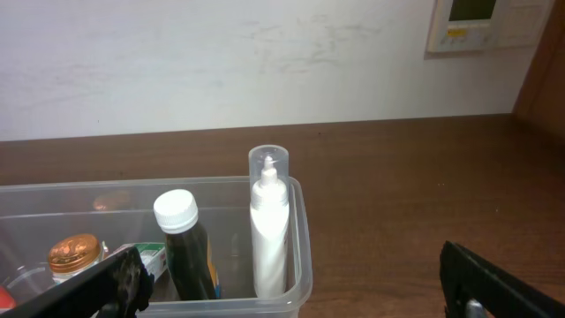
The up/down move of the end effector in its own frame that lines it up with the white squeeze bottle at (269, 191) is 3.8 centimetres down.
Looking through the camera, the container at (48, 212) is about 27.5 centimetres away.
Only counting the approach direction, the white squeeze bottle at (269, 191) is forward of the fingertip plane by 11.0 centimetres.
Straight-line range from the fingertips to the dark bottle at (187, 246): 12.9 centimetres.
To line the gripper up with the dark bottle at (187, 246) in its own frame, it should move 6.6 centimetres to the left and 7.0 centimetres down.
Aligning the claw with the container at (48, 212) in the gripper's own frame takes 22.6 centimetres to the left and 9.1 centimetres down.
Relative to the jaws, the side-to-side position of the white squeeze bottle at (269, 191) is 0.8 centimetres to the left.
